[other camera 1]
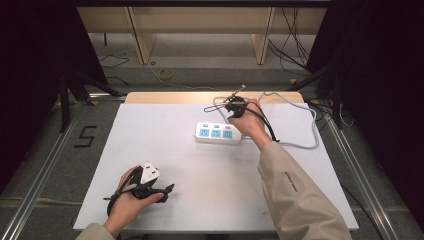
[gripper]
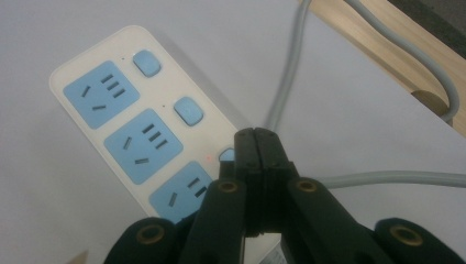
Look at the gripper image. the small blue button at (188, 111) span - 19 millimeters
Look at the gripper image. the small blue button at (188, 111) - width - 12 millimeters
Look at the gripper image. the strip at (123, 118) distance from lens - 143 millimeters
